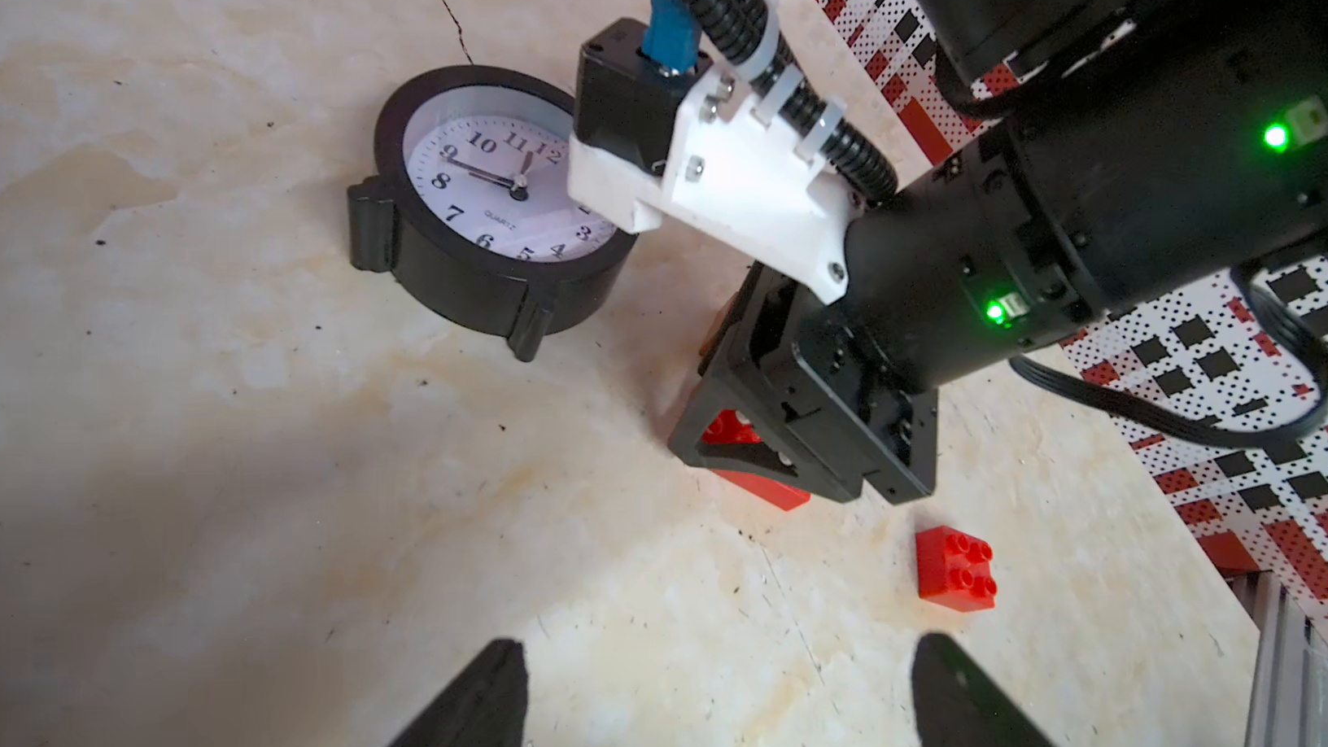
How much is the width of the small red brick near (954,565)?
~0.038 m

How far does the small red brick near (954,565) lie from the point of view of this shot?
~0.272 m

